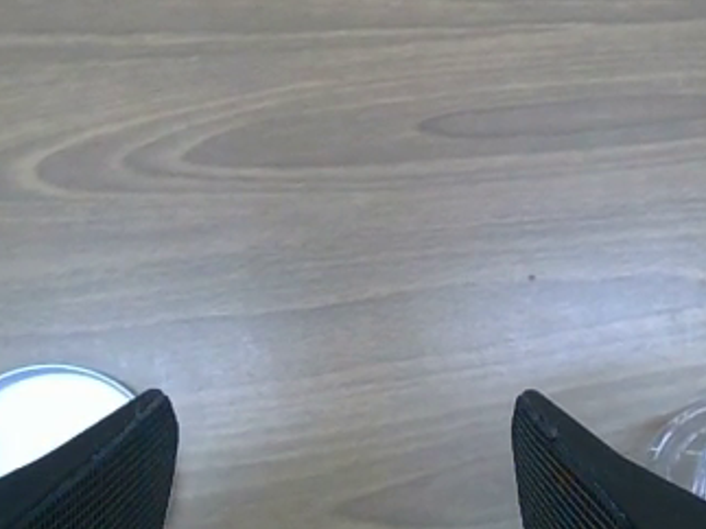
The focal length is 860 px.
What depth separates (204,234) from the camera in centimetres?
33.7

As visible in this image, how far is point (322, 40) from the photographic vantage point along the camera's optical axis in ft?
1.175

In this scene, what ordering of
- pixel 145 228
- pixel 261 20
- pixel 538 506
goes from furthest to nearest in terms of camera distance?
pixel 261 20
pixel 145 228
pixel 538 506

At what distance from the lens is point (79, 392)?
31.7 cm

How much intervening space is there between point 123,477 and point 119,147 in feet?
0.795

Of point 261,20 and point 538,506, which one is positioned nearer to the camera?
point 538,506

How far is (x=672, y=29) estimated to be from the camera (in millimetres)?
376

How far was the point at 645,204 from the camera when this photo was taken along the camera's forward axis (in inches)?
14.13

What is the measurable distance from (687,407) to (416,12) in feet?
0.654

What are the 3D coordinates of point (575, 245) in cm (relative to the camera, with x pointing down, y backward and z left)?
(-0.8, -35.2, -9.2)

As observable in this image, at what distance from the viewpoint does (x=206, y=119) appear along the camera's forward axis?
34.7cm

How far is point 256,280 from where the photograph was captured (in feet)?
1.102

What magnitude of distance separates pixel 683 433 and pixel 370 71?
0.196 m

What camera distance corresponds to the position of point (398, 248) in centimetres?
34.4

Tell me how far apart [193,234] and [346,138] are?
7.3cm

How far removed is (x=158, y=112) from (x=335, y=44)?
7.8 cm

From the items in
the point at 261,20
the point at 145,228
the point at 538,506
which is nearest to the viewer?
the point at 538,506

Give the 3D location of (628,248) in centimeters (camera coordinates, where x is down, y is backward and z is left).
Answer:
(-0.7, -35.4, -11.5)

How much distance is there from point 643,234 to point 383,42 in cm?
13.5

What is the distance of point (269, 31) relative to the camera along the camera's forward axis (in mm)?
356

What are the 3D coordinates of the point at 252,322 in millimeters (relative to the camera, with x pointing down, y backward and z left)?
(23, -333, 39)

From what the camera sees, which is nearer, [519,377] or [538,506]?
[538,506]
